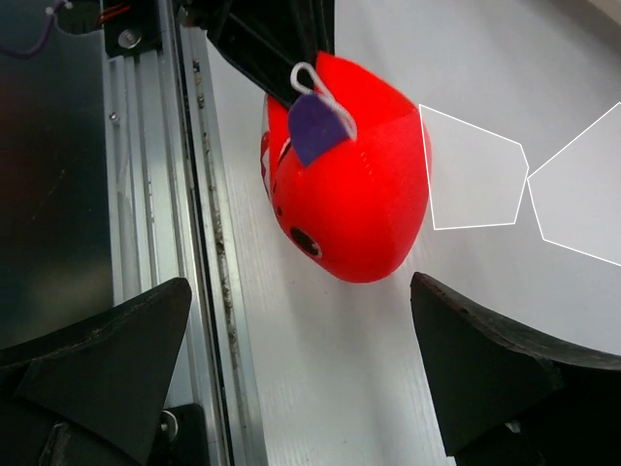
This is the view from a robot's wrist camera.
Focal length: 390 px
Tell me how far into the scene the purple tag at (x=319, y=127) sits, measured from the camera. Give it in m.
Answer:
0.184m
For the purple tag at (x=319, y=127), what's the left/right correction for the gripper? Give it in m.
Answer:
right: 0.009m
